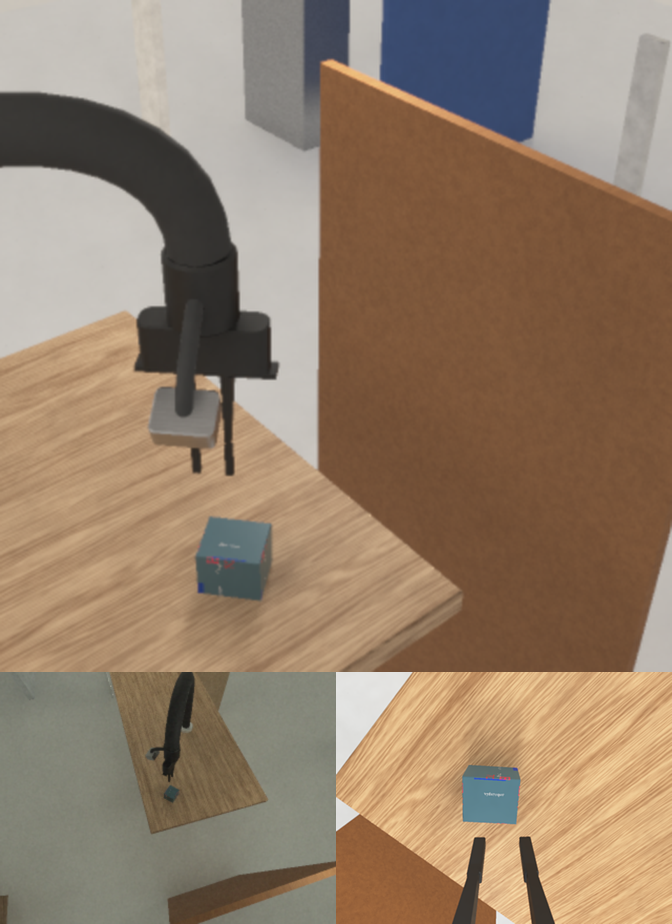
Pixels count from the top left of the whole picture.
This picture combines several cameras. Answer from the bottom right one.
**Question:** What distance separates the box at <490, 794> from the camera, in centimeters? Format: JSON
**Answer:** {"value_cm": 23.3}

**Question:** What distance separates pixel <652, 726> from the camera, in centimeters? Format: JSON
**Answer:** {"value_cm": 25.7}

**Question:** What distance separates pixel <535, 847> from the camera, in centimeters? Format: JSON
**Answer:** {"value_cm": 32.4}

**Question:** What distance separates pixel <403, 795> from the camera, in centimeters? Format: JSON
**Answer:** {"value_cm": 28.8}

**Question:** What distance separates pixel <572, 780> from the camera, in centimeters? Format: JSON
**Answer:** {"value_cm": 28.2}

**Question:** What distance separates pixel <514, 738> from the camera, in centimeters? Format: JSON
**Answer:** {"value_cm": 26.0}

